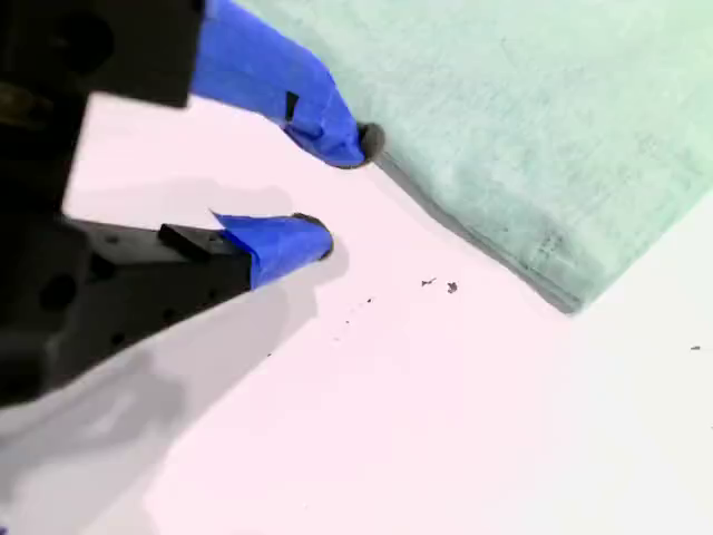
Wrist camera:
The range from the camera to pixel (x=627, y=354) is 5.5 inches.
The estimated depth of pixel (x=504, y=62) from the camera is 7.5 inches.
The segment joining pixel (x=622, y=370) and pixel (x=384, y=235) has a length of 3.3 inches.
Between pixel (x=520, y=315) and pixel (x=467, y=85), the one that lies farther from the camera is pixel (x=467, y=85).
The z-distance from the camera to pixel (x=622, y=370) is 5.4 inches.
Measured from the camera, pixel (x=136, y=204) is 6.7 inches away.
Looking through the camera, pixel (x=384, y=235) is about 6.3 inches away.
